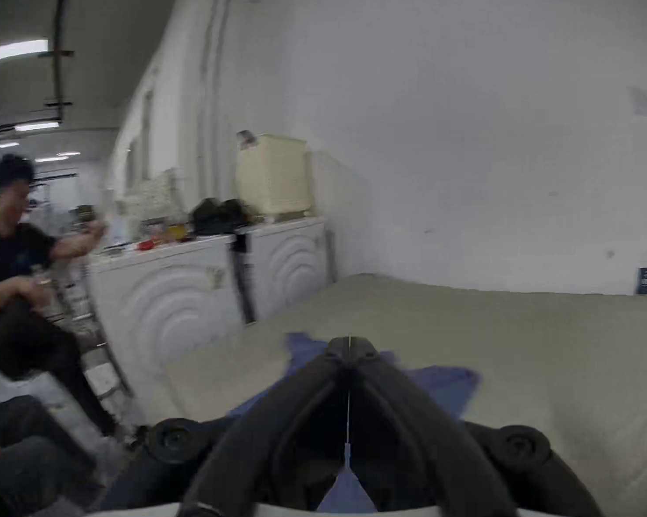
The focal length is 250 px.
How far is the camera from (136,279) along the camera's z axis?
671mm

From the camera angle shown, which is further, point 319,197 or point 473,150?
point 319,197

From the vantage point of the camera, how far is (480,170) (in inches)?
38.20

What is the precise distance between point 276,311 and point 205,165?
126.0 centimetres

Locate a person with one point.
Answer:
(8, 253)

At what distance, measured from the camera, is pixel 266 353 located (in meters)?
0.741

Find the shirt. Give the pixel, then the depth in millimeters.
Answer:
(442, 380), 514 millimeters

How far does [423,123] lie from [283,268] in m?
1.031

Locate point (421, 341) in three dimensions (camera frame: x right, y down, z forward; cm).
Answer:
(29.5, 26.3, 70.6)

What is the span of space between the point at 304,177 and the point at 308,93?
62.8cm

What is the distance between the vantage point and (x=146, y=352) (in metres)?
0.692

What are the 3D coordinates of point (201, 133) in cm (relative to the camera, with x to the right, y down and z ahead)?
(-95.3, -91.7, 160.6)

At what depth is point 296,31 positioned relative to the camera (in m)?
1.394

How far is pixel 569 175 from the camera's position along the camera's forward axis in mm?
696

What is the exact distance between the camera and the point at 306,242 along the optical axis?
1340mm

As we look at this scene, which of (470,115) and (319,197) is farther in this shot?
(319,197)

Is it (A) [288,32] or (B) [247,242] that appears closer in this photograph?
(B) [247,242]

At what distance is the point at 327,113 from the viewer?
1.415m

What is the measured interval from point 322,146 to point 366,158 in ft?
1.128
